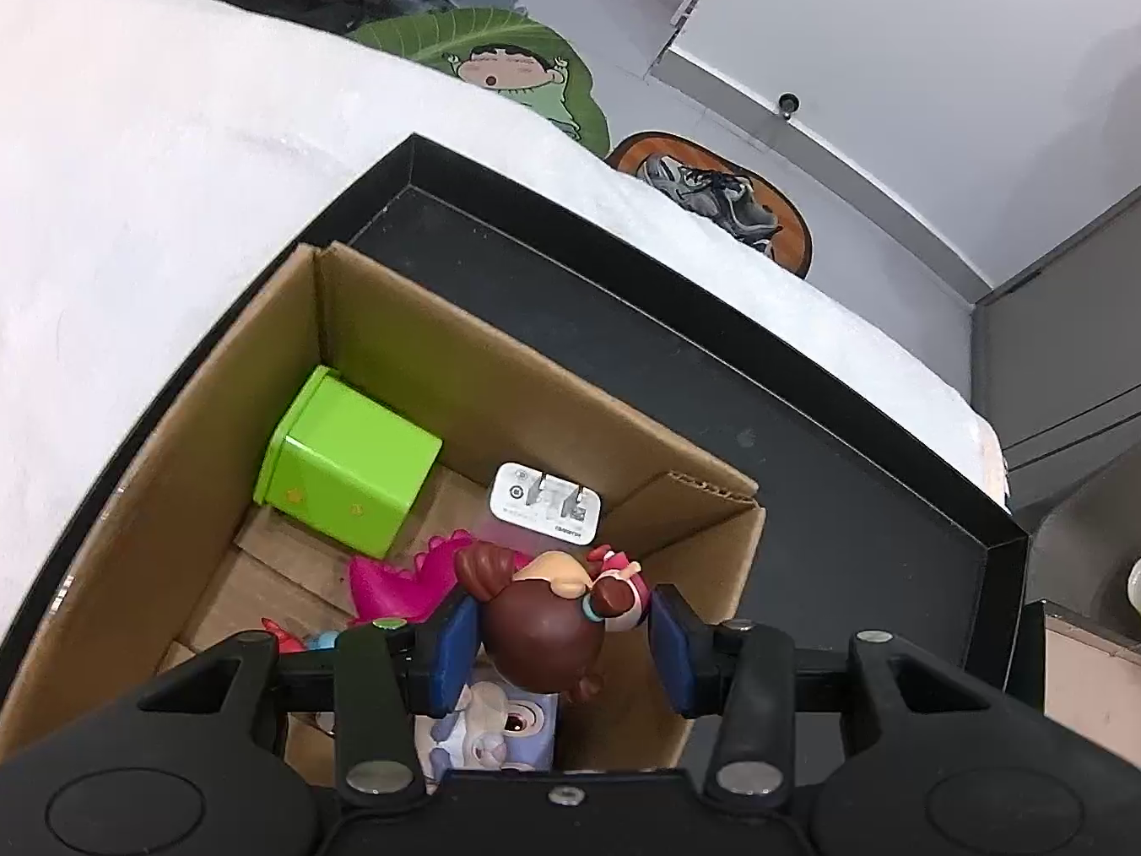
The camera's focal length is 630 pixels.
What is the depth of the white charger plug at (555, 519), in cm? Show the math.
True size: about 3.7 cm
Edge pixels: (489, 496), (595, 533)
Size in pixels = sqrt((595 - 489)^2 + (533 - 496)^2) = 112 px
Depth = focal length * true size / size in pixels = 630 * 3.7 / 112 = 20.8 cm
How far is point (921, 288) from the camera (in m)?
1.201
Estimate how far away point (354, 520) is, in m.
0.194
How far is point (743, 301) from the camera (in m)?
0.337
